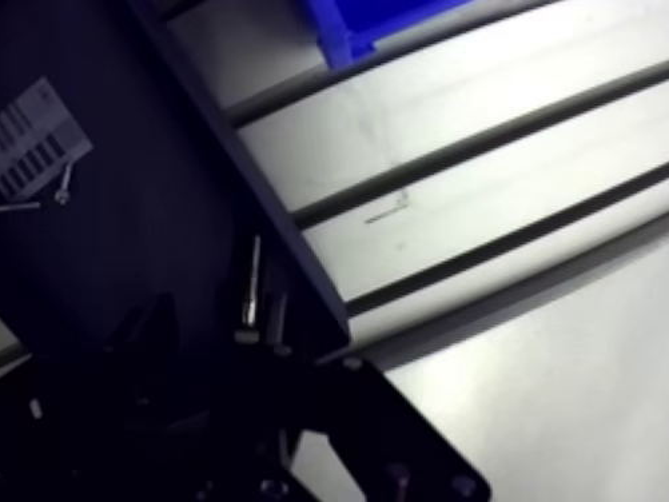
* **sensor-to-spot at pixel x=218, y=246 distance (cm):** 20.6
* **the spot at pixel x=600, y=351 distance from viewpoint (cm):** 24.9
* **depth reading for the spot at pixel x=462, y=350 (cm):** 23.7
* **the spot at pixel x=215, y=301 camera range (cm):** 21.6
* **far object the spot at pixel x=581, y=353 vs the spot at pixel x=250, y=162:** spot at pixel x=581, y=353
